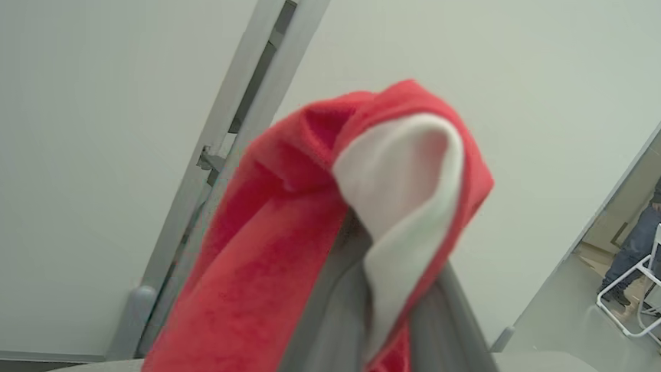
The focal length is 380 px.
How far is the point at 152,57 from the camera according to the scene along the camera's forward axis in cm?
50.4

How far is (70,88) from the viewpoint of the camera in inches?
19.40

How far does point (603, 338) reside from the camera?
2110 mm

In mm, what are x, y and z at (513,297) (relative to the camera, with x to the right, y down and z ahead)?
(557, 341, 1110)

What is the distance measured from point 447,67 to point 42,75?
0.586 m

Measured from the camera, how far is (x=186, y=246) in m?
0.666

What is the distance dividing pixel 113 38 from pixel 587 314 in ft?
9.486

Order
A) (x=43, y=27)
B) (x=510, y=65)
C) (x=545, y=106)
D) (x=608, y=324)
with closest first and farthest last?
(x=43, y=27) → (x=510, y=65) → (x=545, y=106) → (x=608, y=324)

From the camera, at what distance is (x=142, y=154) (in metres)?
0.564

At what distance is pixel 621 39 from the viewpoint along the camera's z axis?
29.00 inches

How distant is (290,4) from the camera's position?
52.1 centimetres

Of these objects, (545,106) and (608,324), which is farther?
(608,324)

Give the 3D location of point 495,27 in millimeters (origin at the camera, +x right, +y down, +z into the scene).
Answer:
(295, -285, 626)

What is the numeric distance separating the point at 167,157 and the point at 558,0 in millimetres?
735

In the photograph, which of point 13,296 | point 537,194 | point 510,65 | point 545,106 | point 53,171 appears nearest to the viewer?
point 53,171

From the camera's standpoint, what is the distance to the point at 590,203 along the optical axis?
1003 millimetres

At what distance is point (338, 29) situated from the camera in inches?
21.76

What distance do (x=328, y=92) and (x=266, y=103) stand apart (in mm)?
98

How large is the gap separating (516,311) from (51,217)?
1.197 m

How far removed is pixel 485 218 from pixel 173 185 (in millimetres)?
671

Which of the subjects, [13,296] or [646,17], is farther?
[646,17]

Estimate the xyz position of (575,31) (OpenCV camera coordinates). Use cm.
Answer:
(49.6, -31.4, 68.6)

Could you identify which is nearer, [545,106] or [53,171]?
[53,171]
